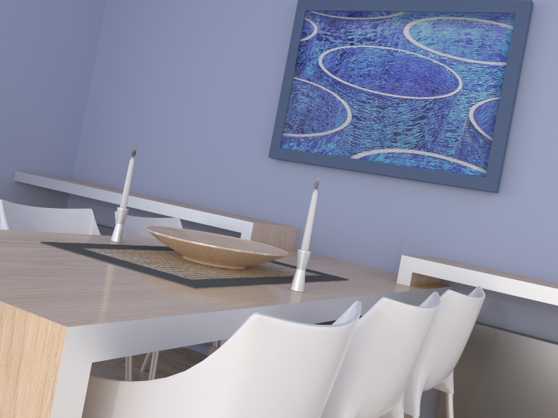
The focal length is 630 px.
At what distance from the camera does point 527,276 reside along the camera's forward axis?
285 cm

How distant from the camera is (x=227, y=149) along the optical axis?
376cm

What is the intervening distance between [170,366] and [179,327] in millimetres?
2212

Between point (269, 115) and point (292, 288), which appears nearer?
point (292, 288)

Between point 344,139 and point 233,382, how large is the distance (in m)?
2.38

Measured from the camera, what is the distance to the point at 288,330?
1.08 metres

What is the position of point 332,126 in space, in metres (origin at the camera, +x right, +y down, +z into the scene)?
(0.28, -0.44, 3.35)

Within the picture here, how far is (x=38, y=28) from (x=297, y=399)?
353 centimetres

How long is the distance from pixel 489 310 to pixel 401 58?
1.31 metres

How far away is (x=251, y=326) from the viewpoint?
3.41 feet

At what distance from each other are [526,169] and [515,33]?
64 centimetres

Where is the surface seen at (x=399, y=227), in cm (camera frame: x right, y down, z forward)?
(61, 9, 319)

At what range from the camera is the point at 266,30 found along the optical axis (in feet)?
12.1

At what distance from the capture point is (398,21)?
3202mm

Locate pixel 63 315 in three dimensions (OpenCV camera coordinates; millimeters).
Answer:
(-367, 182, 1085)

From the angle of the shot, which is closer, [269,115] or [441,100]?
[441,100]

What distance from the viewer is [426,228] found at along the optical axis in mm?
3119

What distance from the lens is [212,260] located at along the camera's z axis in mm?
2046

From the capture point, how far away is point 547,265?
111 inches

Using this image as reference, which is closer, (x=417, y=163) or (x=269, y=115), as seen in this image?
(x=417, y=163)

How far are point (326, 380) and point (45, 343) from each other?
20.2 inches

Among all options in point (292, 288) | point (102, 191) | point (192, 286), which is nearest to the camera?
point (192, 286)

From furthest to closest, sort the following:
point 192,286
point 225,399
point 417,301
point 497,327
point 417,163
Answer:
point 417,163
point 497,327
point 417,301
point 192,286
point 225,399
